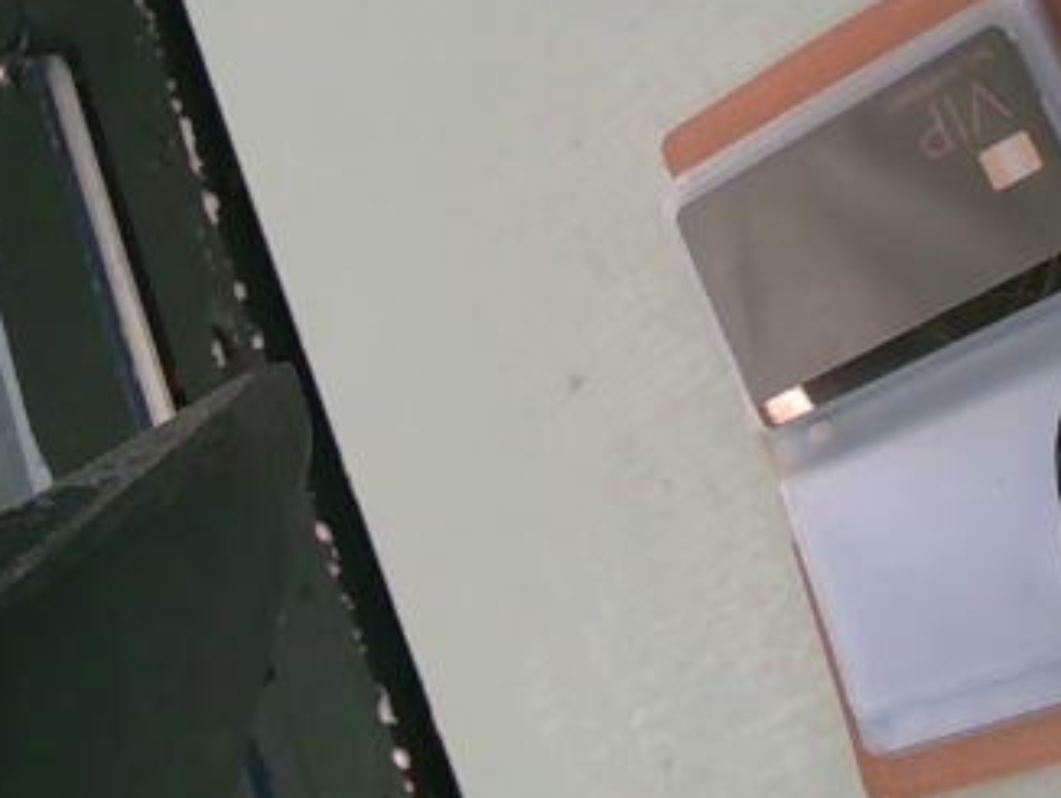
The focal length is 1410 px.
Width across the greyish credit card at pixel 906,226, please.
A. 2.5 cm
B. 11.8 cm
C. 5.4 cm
C.
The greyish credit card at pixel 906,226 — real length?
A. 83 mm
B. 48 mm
A.
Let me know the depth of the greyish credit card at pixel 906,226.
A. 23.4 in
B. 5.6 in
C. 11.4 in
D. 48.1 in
C.
